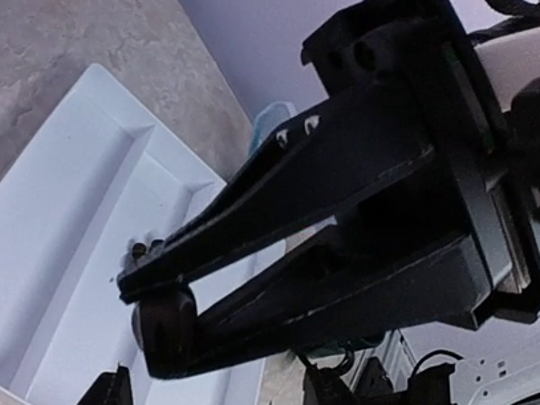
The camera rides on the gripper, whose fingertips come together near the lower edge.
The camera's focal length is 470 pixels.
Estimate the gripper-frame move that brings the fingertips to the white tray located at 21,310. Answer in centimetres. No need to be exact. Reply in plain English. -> The fingertips will meet the white tray located at 21,310 after a gripper-frame move of 13 centimetres to the left, 13 centimetres down and 15 centimetres forward.
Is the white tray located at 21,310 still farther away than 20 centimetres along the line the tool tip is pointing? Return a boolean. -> false
